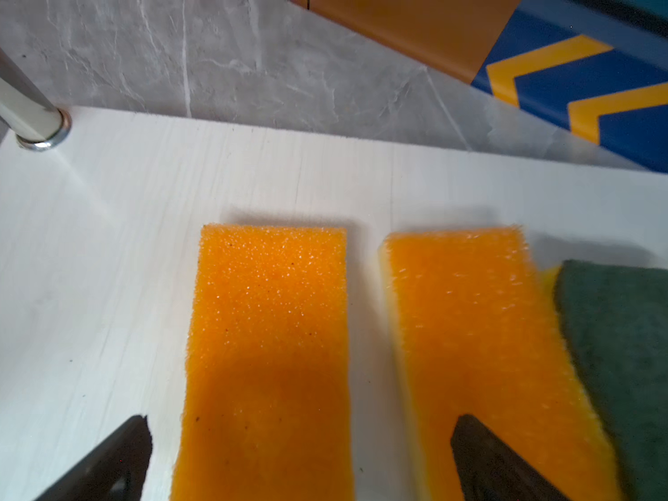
* **the orange sponge near (263,476) z distance from camera (centimetres):** 11.3
* **the orange sponge near (263,476) side relative to gripper (left/right):** left
* **Up/down (gripper camera) from the tool axis to the orange sponge near (263,476):** down
